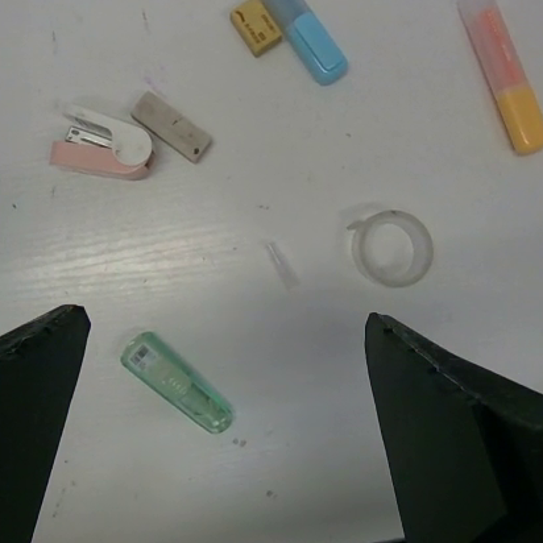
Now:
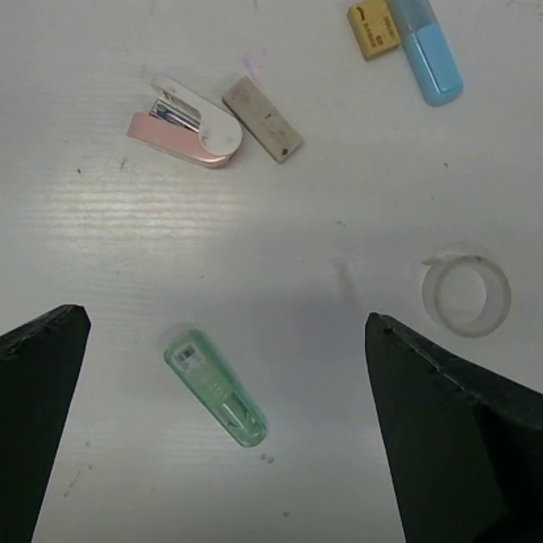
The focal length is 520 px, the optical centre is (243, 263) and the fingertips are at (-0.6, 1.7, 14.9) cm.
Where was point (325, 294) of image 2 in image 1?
[263, 276]
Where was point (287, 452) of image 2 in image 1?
[256, 432]
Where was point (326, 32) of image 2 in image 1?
[214, 39]
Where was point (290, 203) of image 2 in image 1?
[212, 197]
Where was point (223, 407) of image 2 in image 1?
[185, 399]
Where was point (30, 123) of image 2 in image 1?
out of view
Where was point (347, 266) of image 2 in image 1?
[277, 246]
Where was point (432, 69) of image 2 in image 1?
[315, 52]
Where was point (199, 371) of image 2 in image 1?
[156, 368]
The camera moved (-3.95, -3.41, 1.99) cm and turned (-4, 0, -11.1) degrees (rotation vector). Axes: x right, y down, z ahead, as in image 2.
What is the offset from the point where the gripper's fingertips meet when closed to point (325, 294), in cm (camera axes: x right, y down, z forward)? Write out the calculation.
Match in image 1: (263, 276)
Lens distortion: small
With the camera's turn undone = (263, 276) rotated by (4, 0, 11.1) degrees = (264, 244)
Shift in x = 264 − 325 = -61 px
Pixels from centre = 264 − 243 = 21 px
Depth = (focal length × move right − pixels from centre × move ahead) ÷ shift = (520 × (-3.95) − 21 × 1.99) ÷ (-61) = (-2054 − 41.79) ÷ (-61) = -2095.79 ÷ (-61) = 34.4 cm
Right of the camera = (x − centre x) × depth ÷ focal length = (325 − 243) × 34.4 ÷ 520 = 5.4 cm
Down from the camera = (y − centre y) × depth ÷ focal length = (294 − 263) × 34.4 ÷ 520 = 2.1 cm
From the fingertips = (right, down, depth) − fingertips = (5.4, 2.1, 34.4) − (-0.6, 1.7, 14.9) = (6.0, 0.4, 19.5) cm
Would the fingertips close on that exact spot? no
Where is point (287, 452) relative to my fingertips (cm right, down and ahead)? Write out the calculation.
Match in image 1: (256, 432)
Lens distortion: small
With the camera's turn undone = (256, 432) rotated by (4, 0, 11.1) degrees = (227, 392)
Shift in x = 227 − 287 = -60 px
Pixels from centre = 227 − 243 = -16 px
Depth = (focal length × move right − pixels from centre × move ahead) ÷ shift = (520 × (-3.95) − (-16) × 1.99) ÷ (-60) = (-2054 − (-31.84)) ÷ (-60) = -2022.16 ÷ (-60) = 33.7 cm
Right of the camera ≈ 2.9 cm
Down from the camera ≈ 12.4 cm
From the fingertips = (right, down, depth) − fingertips = (2.9, 12.4, 33.7) − (-0.6, 1.7, 14.9) = (3.5, 10.7, 18.8) cm
Would the fingertips close on that exact spot? no
